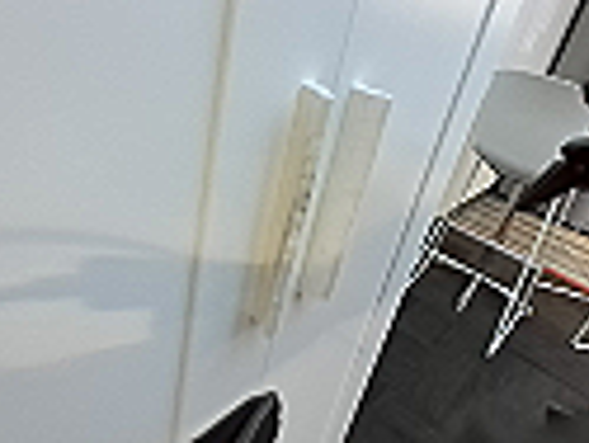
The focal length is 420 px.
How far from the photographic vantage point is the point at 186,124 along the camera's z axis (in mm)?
248

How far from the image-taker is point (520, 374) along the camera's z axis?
5.648 feet

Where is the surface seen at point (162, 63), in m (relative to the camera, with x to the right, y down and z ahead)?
(-0.066, -0.080, 0.223)

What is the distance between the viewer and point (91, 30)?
19.5 cm

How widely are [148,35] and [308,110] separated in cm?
11.1

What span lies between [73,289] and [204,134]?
115mm

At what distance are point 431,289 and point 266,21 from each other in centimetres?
210.8

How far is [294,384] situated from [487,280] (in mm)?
2060

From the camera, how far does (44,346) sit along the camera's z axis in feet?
0.813

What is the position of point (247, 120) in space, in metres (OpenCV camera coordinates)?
(-0.029, -0.065, 0.275)

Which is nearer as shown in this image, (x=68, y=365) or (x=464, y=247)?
(x=68, y=365)

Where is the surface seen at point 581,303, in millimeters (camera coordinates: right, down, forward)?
(1686, 483, 2327)

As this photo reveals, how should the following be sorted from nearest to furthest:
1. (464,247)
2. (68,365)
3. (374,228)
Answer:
(68,365) → (374,228) → (464,247)

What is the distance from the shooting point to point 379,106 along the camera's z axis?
0.329 m

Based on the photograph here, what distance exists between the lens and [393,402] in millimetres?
1485

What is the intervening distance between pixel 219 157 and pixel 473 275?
2.383 metres

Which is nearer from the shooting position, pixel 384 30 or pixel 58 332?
pixel 58 332

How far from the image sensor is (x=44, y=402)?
264 mm

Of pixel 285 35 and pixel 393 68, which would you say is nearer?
pixel 285 35

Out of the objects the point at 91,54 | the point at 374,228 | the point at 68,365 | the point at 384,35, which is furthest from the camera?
the point at 374,228

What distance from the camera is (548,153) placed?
4.850 ft

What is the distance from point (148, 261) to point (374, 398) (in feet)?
4.648

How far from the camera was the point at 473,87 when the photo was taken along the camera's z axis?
21.72 inches
